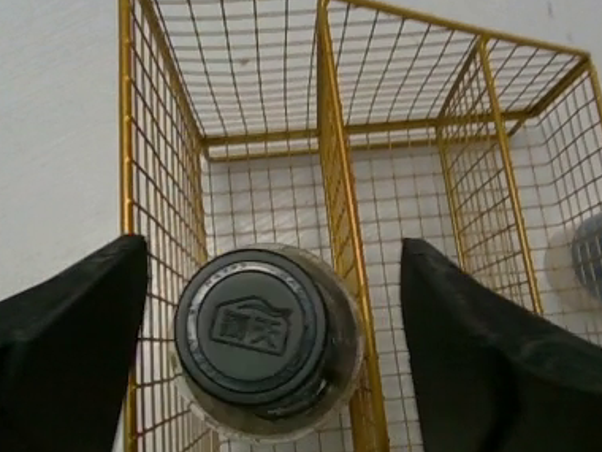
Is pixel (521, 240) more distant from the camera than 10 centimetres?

Yep.

